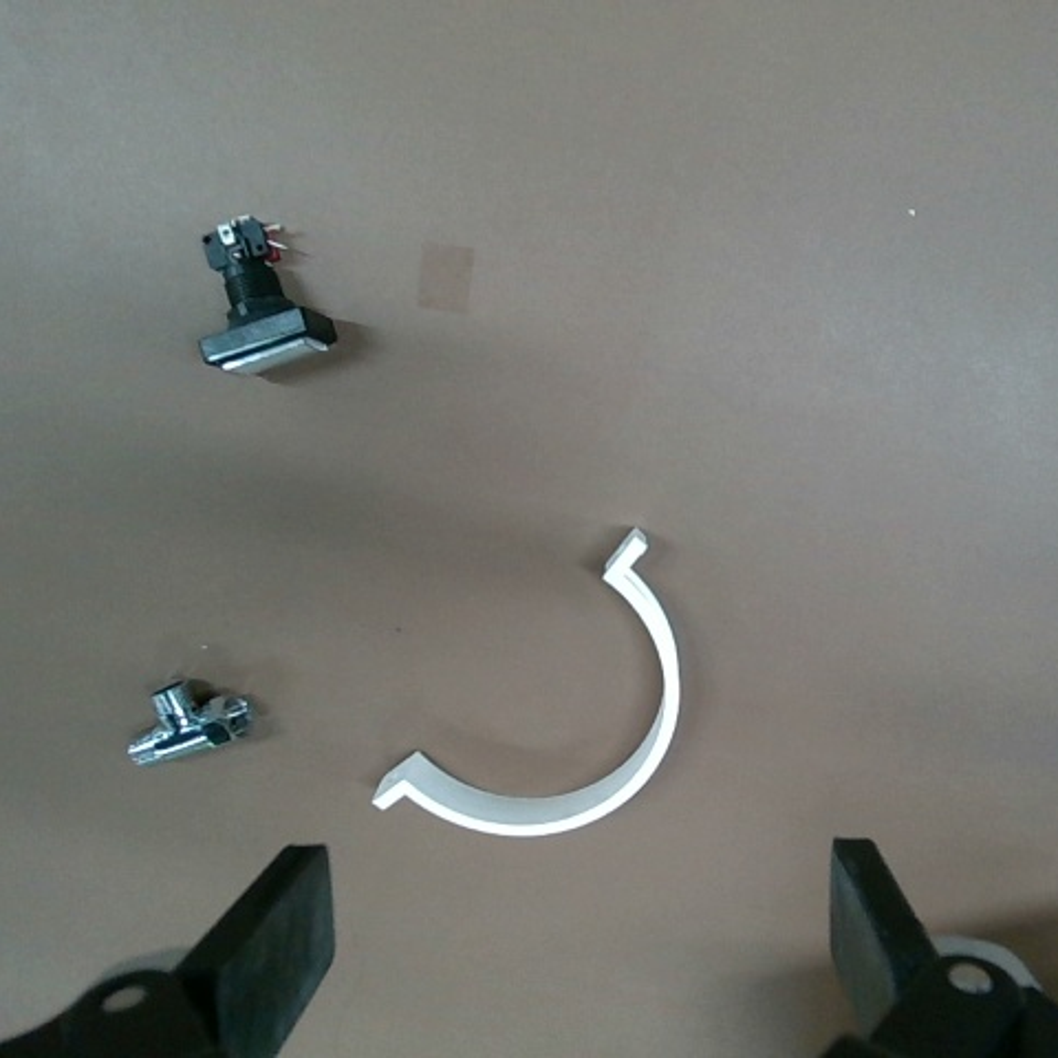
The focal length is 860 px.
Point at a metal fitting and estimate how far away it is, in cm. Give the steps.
Pixel: (188, 728)
Endpoints: (176, 684), (196, 752)
Size in the image = √((196 − 176)² + (752 − 684)²) = 71 px
Physical size ≈ 3.6 cm
Depth = focal length × physical size / size in the image = 860 × 3.6 / 71 = 43.6 cm
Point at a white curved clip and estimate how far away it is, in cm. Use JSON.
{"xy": [479, 810], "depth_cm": 44.6}
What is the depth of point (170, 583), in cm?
42.8
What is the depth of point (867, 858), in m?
0.139
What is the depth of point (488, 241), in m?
0.392
